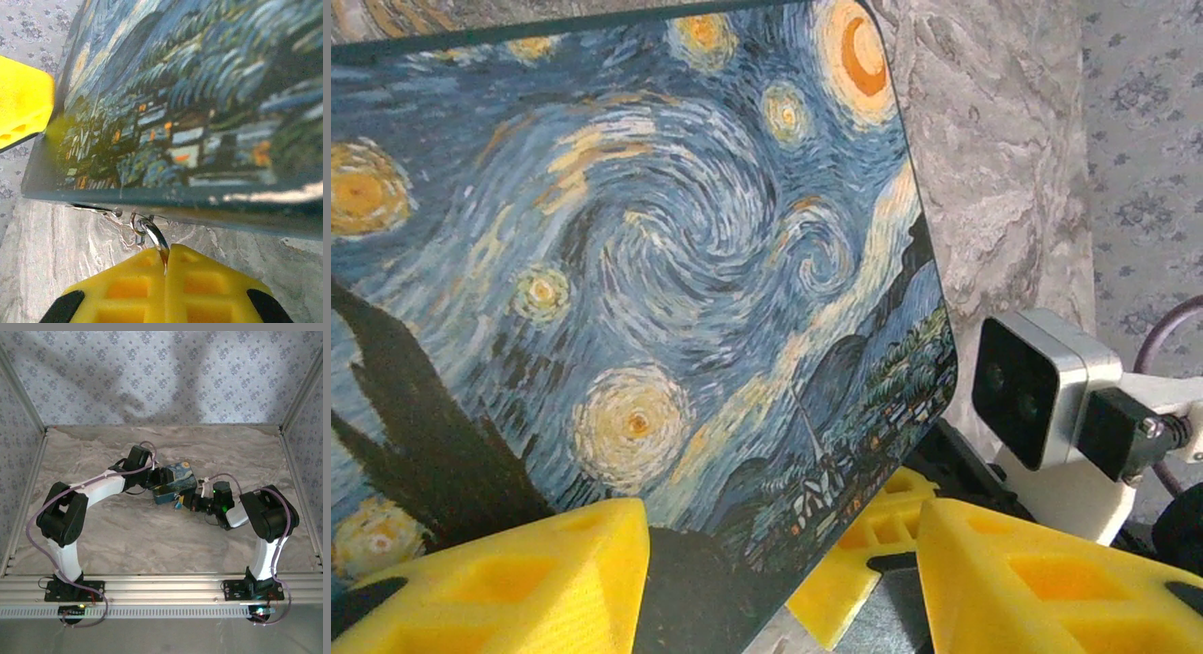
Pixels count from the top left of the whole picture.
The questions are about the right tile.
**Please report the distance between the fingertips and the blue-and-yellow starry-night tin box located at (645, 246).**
approx 53mm

